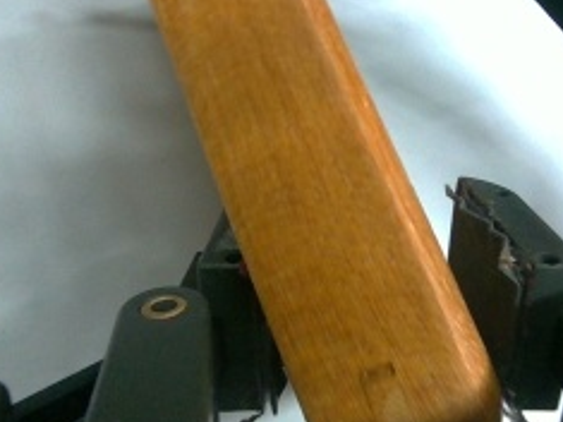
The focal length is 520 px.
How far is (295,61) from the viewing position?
0.082 m

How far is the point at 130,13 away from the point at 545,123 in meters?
0.241

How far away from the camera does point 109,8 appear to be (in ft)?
0.603

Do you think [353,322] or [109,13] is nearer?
[353,322]

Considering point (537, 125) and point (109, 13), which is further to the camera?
point (537, 125)

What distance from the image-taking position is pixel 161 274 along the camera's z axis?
0.145 m

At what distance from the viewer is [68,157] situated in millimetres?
150

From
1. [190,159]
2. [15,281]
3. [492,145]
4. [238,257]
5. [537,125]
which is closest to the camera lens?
[238,257]

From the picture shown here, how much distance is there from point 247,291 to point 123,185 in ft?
0.277

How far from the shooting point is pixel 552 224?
24.9 cm

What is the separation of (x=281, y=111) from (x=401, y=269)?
0.099ft

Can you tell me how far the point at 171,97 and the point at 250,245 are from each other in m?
0.113

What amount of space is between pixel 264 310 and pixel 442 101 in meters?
0.211

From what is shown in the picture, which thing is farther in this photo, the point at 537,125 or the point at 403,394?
the point at 537,125

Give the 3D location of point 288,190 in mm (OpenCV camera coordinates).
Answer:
(1, -3, 78)

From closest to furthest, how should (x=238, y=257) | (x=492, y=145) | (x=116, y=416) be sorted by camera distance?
(x=116, y=416) → (x=238, y=257) → (x=492, y=145)

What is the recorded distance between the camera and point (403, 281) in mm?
73

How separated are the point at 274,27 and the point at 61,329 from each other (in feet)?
0.289

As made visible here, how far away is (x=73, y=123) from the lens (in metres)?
0.155

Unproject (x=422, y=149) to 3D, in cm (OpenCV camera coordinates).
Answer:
(6.4, -2.8, 23.0)

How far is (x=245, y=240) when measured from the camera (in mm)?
79

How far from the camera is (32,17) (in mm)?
167

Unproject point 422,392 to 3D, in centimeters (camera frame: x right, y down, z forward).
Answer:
(1.9, 2.5, 7.0)
